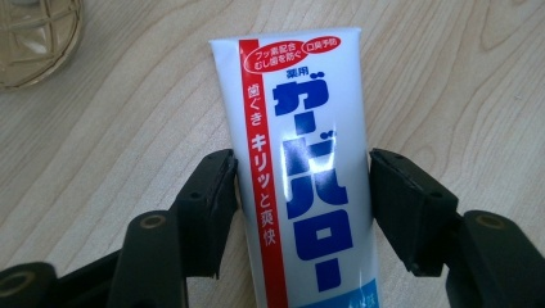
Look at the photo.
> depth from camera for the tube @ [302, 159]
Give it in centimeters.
8.1 cm.
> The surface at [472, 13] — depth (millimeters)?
128 mm.
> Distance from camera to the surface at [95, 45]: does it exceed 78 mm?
Yes.
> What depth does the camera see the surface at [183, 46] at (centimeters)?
11.8 cm.
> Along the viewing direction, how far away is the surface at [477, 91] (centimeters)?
12.5 cm.
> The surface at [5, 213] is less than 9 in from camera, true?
Yes.
